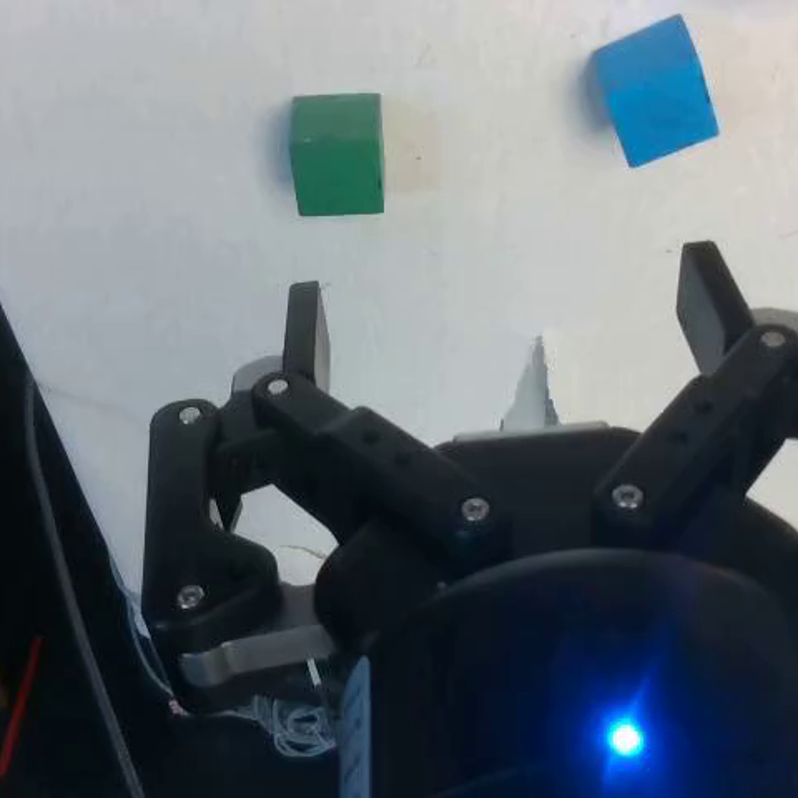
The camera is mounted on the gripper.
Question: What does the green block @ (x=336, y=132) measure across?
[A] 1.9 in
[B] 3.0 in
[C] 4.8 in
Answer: [A] 1.9 in

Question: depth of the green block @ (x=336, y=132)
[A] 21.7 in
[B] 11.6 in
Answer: [A] 21.7 in

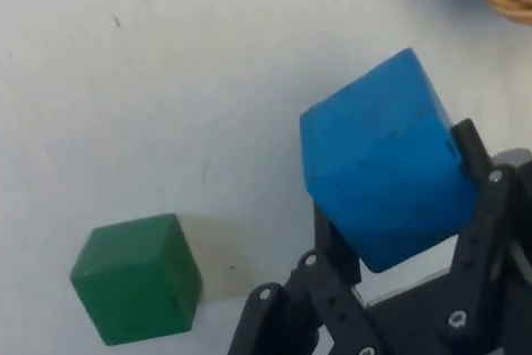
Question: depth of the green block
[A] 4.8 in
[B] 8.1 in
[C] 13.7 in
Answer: [C] 13.7 in

